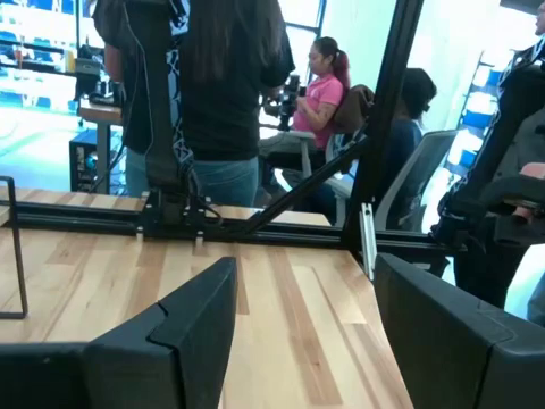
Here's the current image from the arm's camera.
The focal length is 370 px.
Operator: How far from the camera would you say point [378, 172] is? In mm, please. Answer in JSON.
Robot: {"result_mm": 727}
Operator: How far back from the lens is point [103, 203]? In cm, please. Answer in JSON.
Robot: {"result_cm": 78.0}
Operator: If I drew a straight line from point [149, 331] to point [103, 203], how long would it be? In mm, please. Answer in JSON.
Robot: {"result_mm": 794}
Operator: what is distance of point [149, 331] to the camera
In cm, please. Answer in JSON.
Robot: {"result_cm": 6.2}
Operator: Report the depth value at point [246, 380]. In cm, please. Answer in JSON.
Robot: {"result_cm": 41.7}
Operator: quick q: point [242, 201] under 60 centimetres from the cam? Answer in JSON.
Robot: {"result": false}
